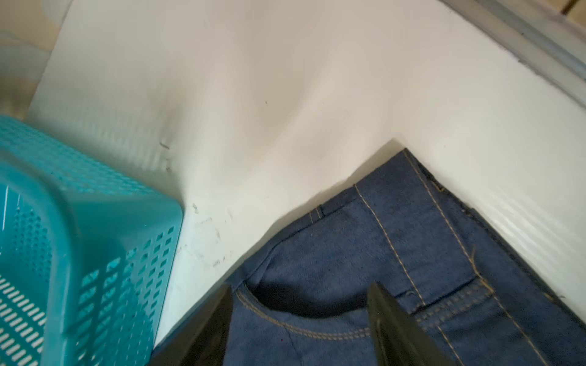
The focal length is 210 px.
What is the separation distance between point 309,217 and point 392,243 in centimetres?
6.1

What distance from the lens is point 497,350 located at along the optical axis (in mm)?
126

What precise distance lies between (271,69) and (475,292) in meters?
0.21

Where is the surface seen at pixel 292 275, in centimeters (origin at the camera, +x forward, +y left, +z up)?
(16.7, 0.5, -7.4)

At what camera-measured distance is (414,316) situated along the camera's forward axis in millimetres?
139

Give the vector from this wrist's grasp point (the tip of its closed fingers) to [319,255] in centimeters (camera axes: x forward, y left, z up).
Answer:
(6.6, -1.7, -0.6)

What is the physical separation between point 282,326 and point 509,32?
10.02 inches

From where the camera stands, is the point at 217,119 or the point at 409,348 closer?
the point at 409,348

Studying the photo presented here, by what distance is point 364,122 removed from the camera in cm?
15.4

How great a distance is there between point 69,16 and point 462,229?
428 mm

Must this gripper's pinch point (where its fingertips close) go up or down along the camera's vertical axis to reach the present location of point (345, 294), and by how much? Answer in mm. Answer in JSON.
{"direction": "down", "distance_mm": 33}

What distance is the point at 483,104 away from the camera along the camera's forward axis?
0.442ft

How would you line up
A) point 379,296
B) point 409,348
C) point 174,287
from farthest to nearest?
point 174,287 > point 379,296 > point 409,348

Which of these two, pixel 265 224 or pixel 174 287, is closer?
pixel 265 224

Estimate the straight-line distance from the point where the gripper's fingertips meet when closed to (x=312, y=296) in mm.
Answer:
80

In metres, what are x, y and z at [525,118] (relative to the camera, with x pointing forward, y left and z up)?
(0.129, -0.143, 0.035)

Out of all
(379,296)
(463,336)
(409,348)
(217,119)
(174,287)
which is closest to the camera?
(409,348)

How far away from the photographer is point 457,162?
0.461 ft

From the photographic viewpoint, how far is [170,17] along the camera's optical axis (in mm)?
195

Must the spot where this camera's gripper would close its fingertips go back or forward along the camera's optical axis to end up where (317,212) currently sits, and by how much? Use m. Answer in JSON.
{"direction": "forward", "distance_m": 0.067}

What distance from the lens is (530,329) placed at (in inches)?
4.88

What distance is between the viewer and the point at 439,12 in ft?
0.46

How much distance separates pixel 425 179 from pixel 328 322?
120 mm

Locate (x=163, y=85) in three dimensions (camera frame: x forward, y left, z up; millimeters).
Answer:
(200, 132, 84)

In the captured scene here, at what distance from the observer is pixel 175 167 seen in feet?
0.66

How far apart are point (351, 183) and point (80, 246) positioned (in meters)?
0.16

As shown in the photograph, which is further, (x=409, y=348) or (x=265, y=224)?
(x=265, y=224)
